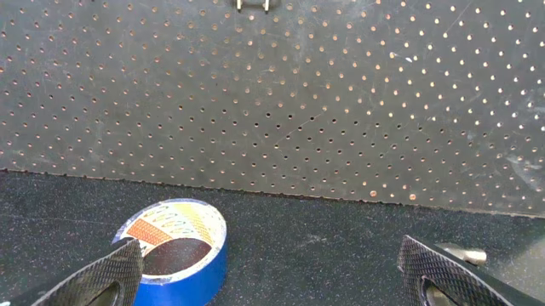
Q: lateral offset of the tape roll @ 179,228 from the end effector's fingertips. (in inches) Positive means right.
-3.7
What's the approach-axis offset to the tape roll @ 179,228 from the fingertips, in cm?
13.7
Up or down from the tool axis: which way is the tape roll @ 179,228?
down
